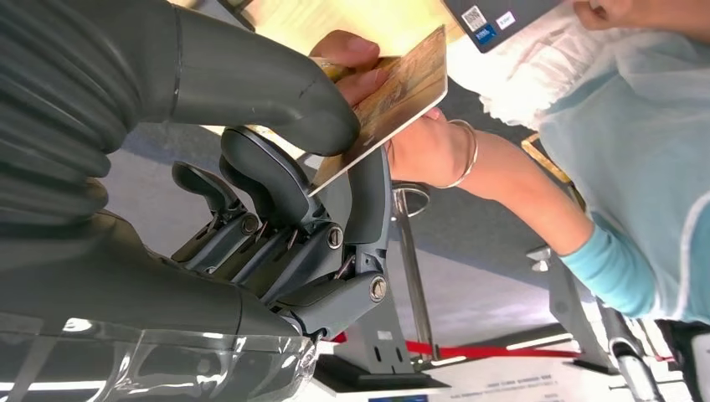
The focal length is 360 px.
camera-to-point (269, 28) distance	14.5 inches
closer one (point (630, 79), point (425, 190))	point (630, 79)
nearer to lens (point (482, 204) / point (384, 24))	point (384, 24)
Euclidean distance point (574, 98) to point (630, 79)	3.7 inches
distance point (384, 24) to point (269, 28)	4.8 inches
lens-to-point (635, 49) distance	21.9 inches
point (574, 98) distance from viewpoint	25.5 inches
